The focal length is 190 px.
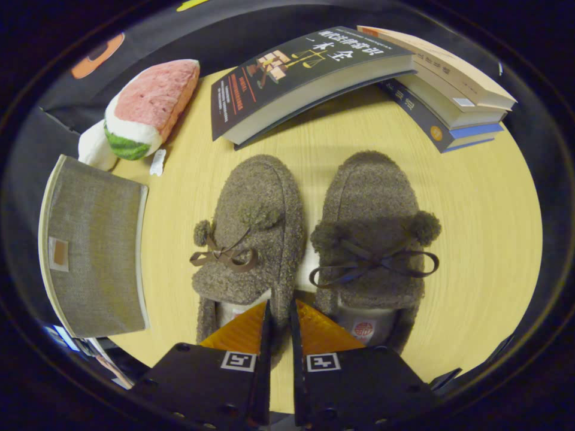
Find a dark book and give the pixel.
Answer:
(298, 77)

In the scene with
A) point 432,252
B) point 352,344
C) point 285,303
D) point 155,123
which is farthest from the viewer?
point 155,123

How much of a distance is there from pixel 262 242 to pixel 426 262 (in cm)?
16.3

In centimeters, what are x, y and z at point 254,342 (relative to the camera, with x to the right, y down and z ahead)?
(-1.8, 7.7, 8.0)

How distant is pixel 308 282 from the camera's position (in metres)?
0.178

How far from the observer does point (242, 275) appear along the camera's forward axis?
0.457 ft

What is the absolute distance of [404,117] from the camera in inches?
7.67

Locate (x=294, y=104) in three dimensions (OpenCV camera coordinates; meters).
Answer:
(0.007, -0.139, 0.177)

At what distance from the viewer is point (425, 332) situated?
0.429 feet

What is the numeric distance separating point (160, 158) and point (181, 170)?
0.061m

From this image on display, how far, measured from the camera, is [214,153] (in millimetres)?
242

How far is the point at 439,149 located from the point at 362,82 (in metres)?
0.133

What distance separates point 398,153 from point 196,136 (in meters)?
0.292

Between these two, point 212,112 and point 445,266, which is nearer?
point 445,266

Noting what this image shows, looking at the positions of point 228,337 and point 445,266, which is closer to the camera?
point 228,337

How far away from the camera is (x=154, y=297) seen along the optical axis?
21.3 centimetres

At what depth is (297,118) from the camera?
0.226m

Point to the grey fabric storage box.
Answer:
(94, 251)

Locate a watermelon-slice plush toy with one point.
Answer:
[148,111]

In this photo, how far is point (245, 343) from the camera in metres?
0.078
